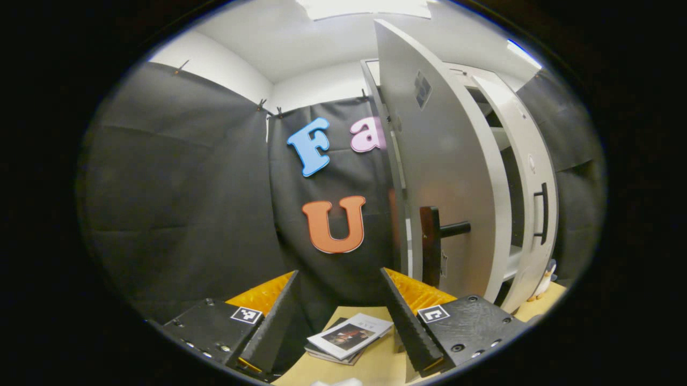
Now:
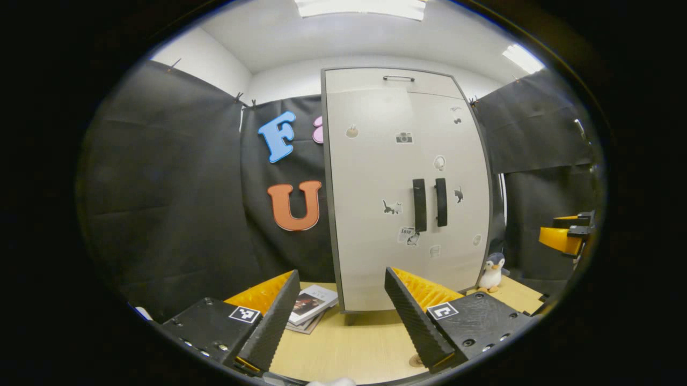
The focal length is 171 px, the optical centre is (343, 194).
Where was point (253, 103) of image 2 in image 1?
[279, 110]
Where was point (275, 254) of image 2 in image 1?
[314, 281]
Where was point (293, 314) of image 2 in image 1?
[335, 347]
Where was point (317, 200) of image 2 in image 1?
[361, 218]
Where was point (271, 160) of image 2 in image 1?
[305, 173]
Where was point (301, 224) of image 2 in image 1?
[343, 245]
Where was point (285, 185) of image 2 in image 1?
[322, 202]
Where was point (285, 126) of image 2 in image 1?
[318, 134]
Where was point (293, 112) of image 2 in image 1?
[326, 118]
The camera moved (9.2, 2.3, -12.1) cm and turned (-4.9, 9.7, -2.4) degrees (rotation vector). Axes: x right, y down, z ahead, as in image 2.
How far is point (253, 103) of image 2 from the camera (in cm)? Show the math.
Match in image 1: (279, 110)
Lens distortion: too large to triangulate
Depth ≈ 89.9 cm
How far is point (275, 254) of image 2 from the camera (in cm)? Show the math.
Match in image 1: (314, 281)
Lens distortion: too large to triangulate
Depth ≈ 94.7 cm
